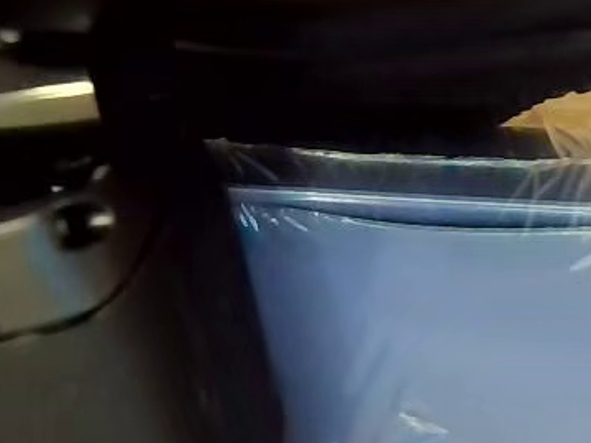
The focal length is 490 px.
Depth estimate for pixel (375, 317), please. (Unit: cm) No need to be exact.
8 centimeters, roughly.
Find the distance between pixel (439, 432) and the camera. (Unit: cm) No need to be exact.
Close to 9 centimeters.
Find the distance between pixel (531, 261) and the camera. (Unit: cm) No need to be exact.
7 centimeters or so.
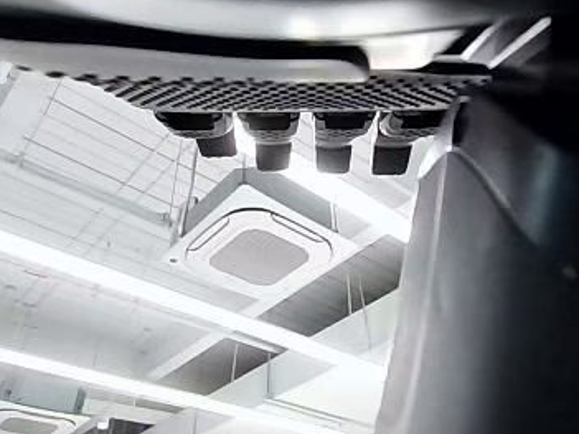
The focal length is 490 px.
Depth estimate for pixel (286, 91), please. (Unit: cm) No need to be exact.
8 centimeters, roughly.
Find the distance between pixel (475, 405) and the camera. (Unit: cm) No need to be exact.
Close to 6 centimeters.
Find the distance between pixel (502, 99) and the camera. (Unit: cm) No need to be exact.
6 centimeters or so.
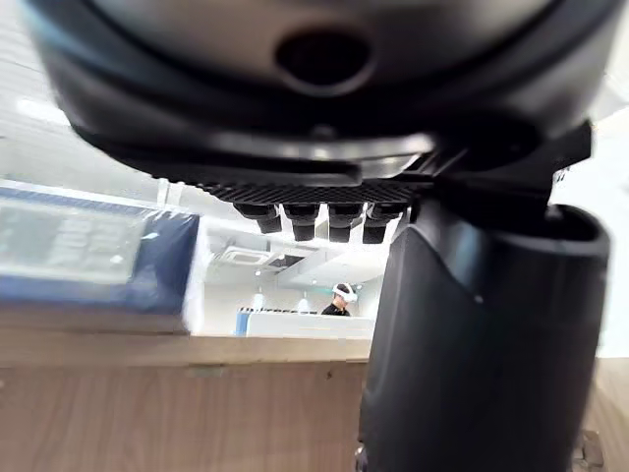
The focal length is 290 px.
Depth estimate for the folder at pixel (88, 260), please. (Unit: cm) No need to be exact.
15 centimeters, roughly.
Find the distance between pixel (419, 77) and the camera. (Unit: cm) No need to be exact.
Close to 4 centimeters.
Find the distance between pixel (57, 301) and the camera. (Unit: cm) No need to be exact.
14 centimeters or so.
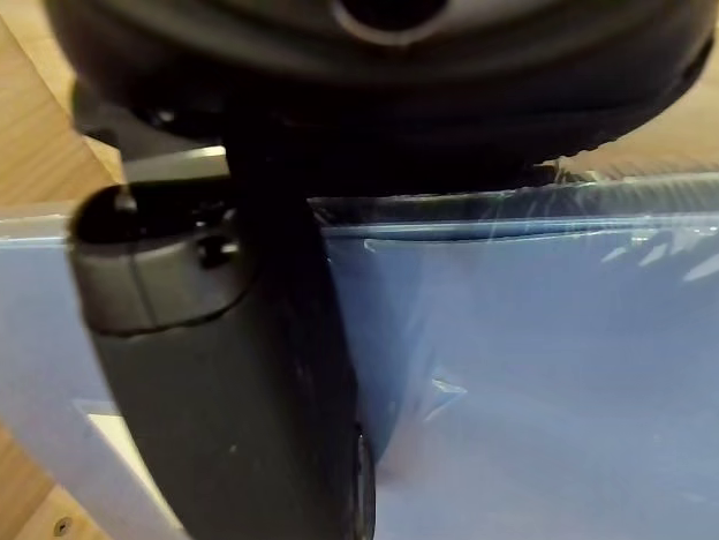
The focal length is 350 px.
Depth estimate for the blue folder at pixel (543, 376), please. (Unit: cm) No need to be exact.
7 centimeters, roughly.
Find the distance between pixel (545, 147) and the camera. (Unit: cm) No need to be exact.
Close to 6 centimeters.
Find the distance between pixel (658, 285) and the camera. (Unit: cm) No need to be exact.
6 centimeters or so.
